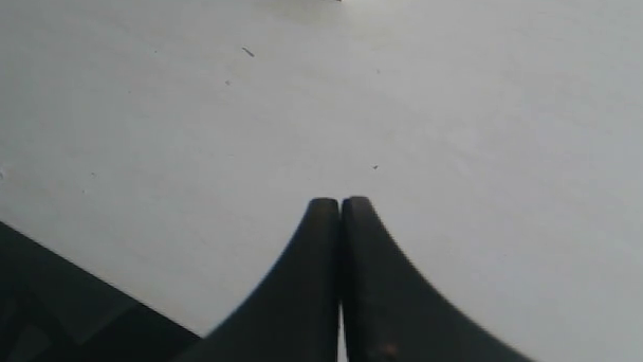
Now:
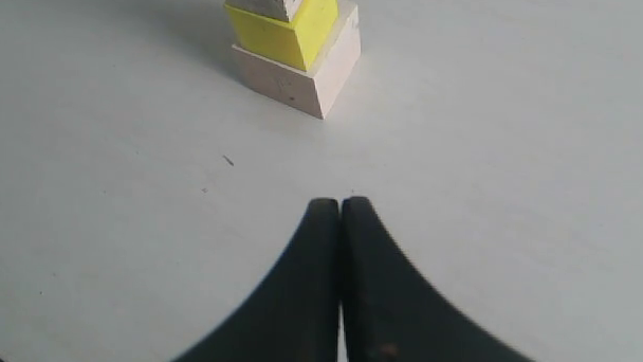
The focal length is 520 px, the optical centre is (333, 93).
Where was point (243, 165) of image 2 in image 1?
[263, 55]
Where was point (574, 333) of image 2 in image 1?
[615, 194]
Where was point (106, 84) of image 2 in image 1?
out of view
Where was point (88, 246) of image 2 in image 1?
[119, 145]
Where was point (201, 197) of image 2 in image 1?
[224, 90]
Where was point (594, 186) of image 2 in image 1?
[639, 45]
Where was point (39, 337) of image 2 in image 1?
[86, 232]
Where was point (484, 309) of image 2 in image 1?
[520, 177]
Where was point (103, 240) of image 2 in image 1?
[133, 139]
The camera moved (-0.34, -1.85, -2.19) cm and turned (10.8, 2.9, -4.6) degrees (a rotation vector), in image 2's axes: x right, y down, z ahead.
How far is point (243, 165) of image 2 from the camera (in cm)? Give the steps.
Same point in image 1: (263, 55)
Lens distortion: small
Without the rotation = (263, 55) rotated by (-10.8, -2.9, 4.6) degrees = (235, 147)
Parallax in y = 147 - 165 = -18 px
Pixels from centre = 147 - 93 = 54 px
Depth = (focal length · move down - pixels from centre · move ahead) / parallax = (520 · (-1.85) - 54 · (-2.19)) / (-18) = (-962 - (-118.26)) / (-18) = -843.74 / (-18) = 46.9 cm
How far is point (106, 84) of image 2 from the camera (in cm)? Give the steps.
Same point in image 1: out of view, so can't triangulate
Depth ≈ 52.2 cm
